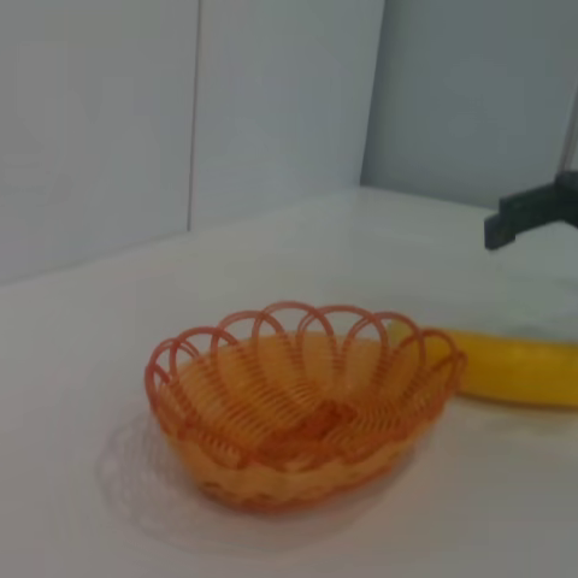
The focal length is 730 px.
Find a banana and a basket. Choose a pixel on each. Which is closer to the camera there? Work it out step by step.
Banana: at (524, 367), depth: about 42.0 cm
Basket: at (295, 463), depth: about 29.1 cm
Comparison: 29.1 < 42.0
Answer: basket
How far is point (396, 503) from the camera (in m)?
0.33
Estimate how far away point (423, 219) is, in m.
0.82
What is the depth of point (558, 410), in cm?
42.0
